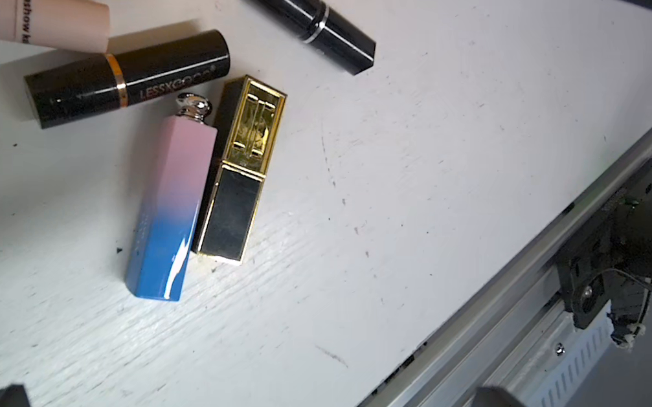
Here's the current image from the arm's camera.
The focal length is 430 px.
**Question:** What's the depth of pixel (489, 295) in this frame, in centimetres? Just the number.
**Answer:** 34.0

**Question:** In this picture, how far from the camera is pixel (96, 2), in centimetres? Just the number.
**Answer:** 14.7

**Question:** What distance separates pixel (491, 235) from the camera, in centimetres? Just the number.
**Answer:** 33.8

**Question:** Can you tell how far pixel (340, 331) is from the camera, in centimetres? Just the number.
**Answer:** 25.5

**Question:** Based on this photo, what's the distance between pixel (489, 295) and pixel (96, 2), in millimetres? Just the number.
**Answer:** 307

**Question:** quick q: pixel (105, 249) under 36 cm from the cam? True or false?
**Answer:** true

